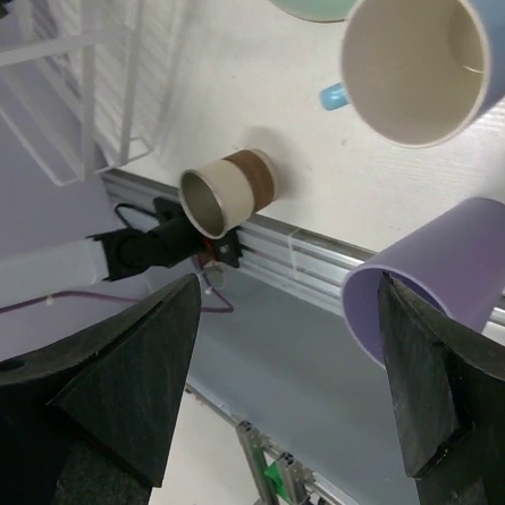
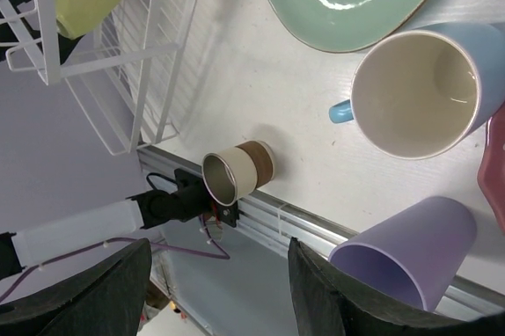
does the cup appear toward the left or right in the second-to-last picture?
right
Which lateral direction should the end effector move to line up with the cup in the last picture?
right
